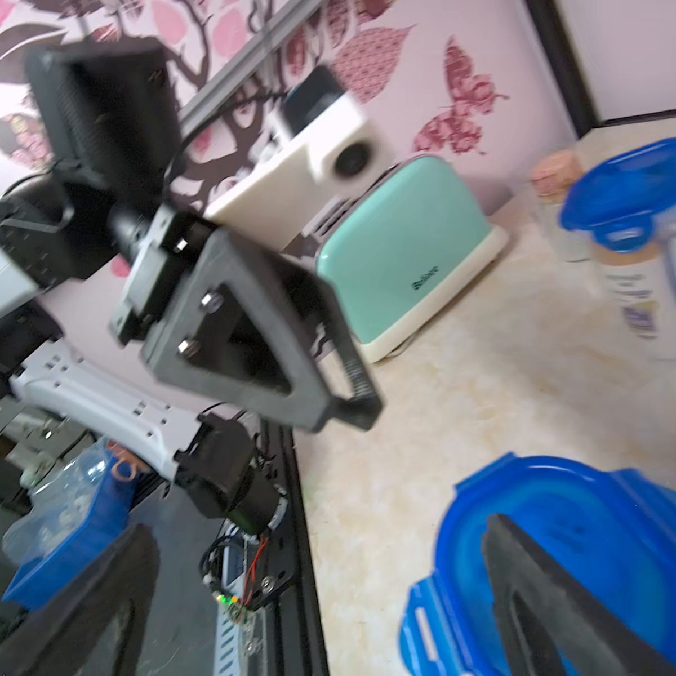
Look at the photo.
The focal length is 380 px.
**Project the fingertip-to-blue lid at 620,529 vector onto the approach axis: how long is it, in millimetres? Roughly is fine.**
around 32 millimetres

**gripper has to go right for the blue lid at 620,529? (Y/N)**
Y

